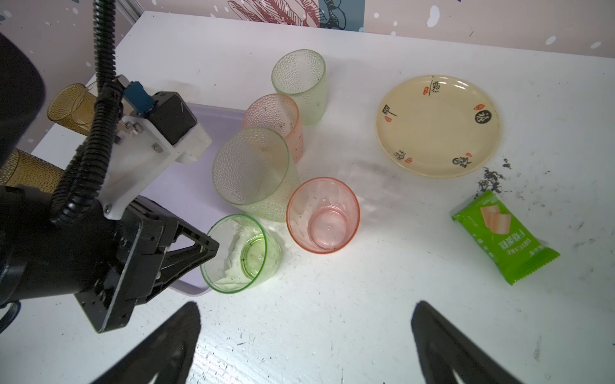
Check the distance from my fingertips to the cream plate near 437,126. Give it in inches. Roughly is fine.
12 in.
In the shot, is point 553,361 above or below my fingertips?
Below.
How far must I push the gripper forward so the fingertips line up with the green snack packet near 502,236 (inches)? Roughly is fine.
5 in.
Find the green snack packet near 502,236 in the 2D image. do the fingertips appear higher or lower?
Lower.
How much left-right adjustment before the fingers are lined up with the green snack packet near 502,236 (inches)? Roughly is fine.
Right: 8 in.
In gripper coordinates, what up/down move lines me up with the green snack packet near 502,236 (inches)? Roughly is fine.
Down: 2 in.
